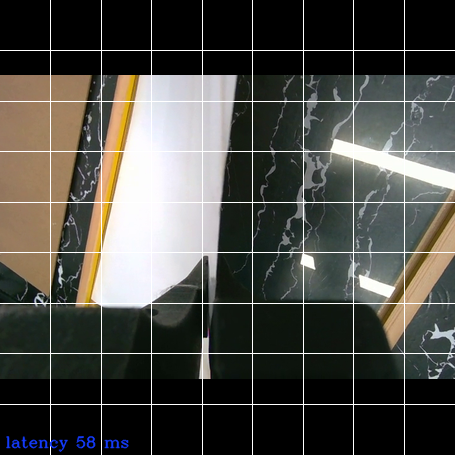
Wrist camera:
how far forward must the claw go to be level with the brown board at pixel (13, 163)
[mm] Roughly 235 mm.
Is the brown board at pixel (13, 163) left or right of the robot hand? Left.
